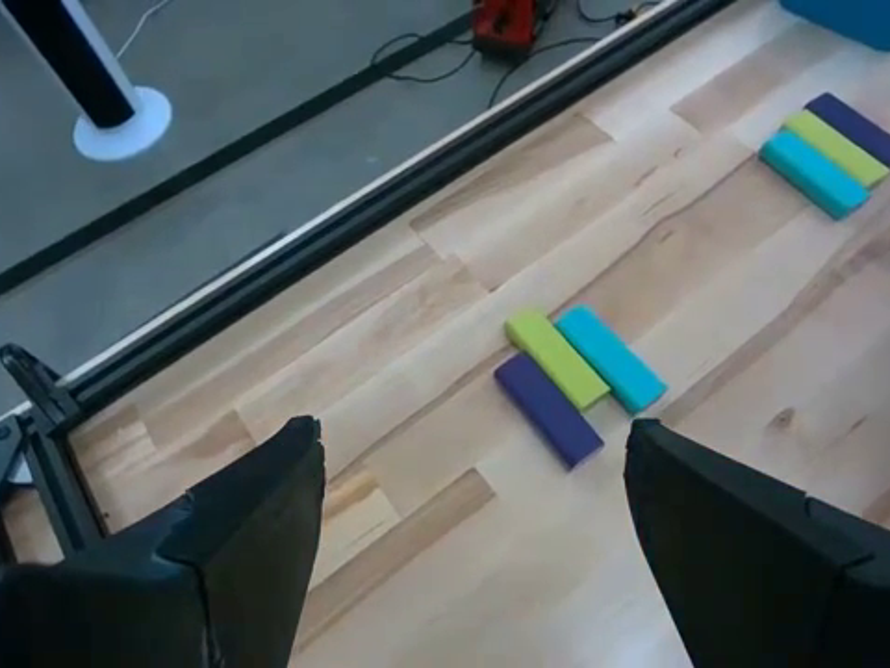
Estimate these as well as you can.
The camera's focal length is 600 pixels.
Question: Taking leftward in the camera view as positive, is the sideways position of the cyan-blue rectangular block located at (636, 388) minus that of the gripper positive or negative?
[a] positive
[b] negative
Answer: [b] negative

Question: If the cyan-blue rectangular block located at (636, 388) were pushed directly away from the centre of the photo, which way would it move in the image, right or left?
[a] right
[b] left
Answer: [a] right

